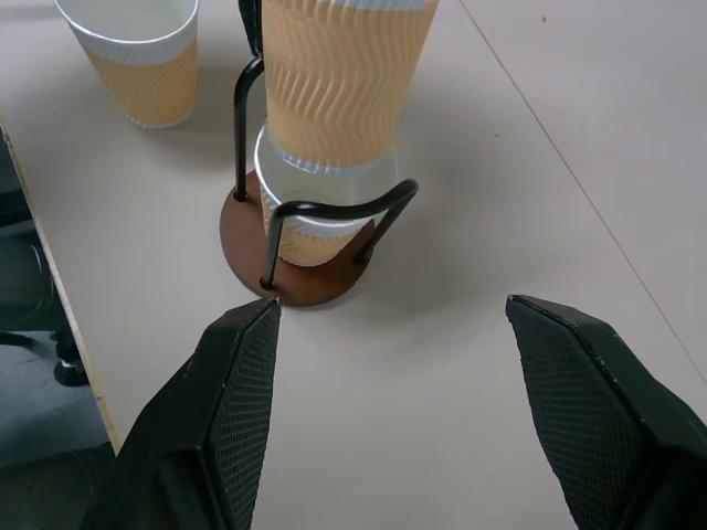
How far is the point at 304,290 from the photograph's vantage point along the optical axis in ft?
0.947

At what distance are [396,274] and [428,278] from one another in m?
0.025

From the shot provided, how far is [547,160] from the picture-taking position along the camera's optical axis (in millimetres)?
390

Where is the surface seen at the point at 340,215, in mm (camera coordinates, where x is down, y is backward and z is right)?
(-21, -184, -3)

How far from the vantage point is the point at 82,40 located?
0.758 ft

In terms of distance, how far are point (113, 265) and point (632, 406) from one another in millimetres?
283

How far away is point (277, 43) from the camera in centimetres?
14.1

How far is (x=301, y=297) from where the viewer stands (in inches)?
11.30

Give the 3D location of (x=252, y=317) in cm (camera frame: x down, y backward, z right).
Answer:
(1.0, -8.6, -1.9)

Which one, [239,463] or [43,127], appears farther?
[43,127]

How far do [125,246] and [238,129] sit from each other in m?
0.117

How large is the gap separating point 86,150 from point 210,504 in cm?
29.9

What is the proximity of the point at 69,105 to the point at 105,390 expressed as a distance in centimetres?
19.6

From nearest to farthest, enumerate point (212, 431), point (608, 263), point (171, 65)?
point (212, 431) < point (171, 65) < point (608, 263)

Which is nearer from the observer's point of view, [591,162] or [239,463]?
[239,463]

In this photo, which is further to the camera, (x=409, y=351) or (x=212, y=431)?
(x=409, y=351)

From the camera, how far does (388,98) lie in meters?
0.157

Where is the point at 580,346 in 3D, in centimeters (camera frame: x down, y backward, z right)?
(1.4, -7.4, 4.0)

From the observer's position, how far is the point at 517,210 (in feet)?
1.192

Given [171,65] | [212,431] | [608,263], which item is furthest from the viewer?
[608,263]

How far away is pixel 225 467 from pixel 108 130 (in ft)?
0.997

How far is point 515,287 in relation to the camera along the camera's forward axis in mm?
338

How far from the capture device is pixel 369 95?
151 mm
